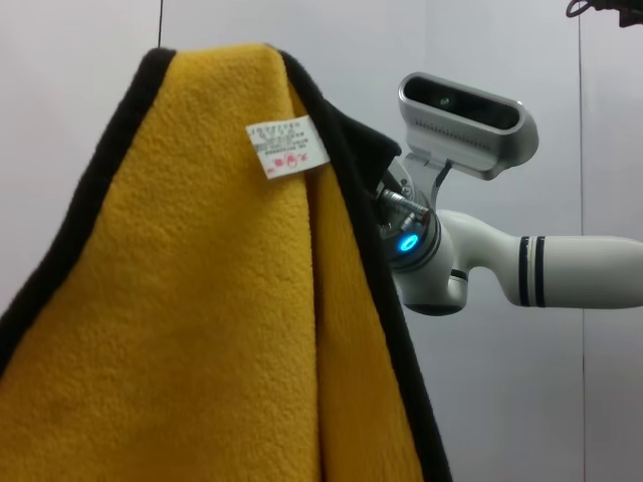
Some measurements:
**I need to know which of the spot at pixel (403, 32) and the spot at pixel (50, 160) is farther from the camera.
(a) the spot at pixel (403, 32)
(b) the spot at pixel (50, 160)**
a

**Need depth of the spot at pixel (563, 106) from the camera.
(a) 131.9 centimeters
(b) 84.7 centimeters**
b

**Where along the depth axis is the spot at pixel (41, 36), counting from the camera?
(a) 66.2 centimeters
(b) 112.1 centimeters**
a

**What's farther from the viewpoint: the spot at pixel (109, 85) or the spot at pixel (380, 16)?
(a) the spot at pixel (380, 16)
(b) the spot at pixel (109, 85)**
a

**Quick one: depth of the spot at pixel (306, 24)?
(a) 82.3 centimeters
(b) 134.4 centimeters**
a

